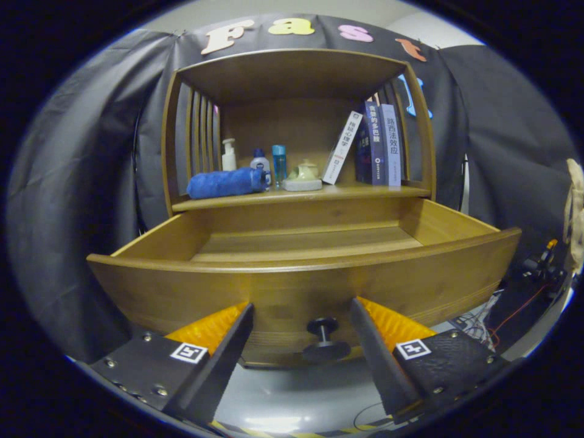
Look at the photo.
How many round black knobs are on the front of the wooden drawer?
One
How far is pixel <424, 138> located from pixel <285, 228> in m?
0.399 m.
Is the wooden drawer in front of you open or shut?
Open
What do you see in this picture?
My two gripper fingers are in front of a wooden cabinet with a pulled-out drawer, and its shelf holds bottles, books and a rolled blue cloth, with dark curtains and colourful letters behind.
